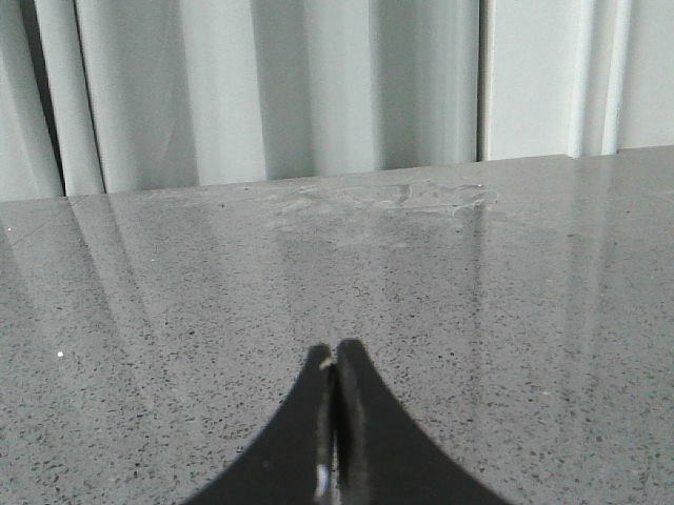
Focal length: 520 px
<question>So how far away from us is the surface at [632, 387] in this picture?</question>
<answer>About 264 mm from the camera.</answer>
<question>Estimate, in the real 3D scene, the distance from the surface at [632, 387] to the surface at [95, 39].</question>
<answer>Close to 683 mm.</answer>
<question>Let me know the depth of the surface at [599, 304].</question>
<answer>It's roughly 344 mm from the lens.</answer>
